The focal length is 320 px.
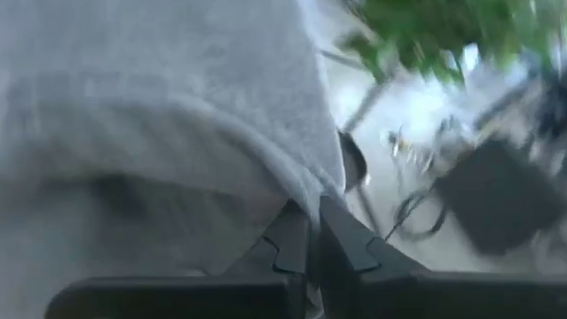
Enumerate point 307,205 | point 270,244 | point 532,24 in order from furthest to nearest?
point 532,24 > point 307,205 > point 270,244

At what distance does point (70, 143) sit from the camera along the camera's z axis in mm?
105

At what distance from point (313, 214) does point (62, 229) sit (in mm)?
98

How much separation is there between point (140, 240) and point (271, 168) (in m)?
0.069

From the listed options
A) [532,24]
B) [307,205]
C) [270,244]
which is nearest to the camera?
[270,244]

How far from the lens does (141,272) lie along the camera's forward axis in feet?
0.432

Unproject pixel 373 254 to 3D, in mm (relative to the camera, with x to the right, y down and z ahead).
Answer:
(19, 20, 67)

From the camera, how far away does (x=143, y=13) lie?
10.5cm

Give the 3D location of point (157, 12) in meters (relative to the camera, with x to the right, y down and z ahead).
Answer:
(-0.042, -0.048, 0.104)

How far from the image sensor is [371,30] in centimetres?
31.4

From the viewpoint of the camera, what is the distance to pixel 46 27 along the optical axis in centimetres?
10.8

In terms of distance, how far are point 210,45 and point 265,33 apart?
19 mm

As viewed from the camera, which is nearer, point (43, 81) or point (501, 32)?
point (43, 81)

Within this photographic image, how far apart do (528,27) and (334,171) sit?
258mm

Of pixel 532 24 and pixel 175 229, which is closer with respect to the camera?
pixel 175 229

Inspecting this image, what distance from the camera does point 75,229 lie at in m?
0.122

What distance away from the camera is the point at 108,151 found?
106mm

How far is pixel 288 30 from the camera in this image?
4.22 inches

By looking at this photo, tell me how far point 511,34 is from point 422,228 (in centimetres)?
178.5

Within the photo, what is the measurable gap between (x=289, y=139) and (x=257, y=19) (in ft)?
0.136

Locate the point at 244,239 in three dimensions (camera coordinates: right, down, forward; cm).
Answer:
(-1.5, 3.1, 12.3)

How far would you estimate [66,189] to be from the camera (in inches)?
4.60
